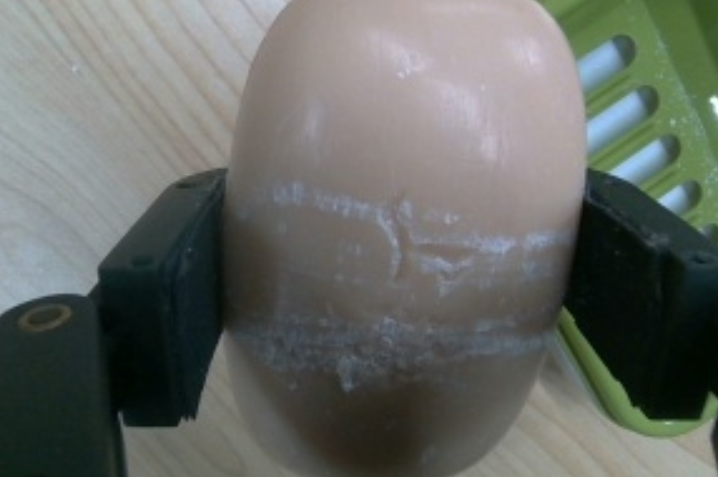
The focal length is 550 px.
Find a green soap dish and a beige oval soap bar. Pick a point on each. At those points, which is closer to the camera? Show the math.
Green soap dish: at (714, 131), depth ≈ 16.9 cm
Beige oval soap bar: at (405, 171), depth ≈ 7.3 cm
Depths: 7.3 < 16.9
Answer: beige oval soap bar
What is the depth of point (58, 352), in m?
0.06
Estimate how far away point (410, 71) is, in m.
0.07
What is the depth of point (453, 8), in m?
0.07
